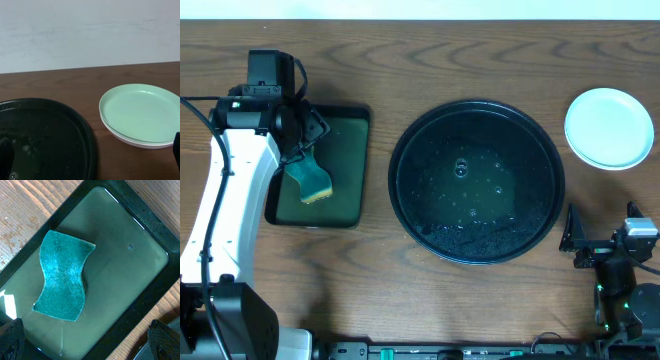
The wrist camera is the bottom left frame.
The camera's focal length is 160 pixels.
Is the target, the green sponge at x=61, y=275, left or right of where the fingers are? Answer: left
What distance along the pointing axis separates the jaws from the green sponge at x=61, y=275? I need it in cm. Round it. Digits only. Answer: 13
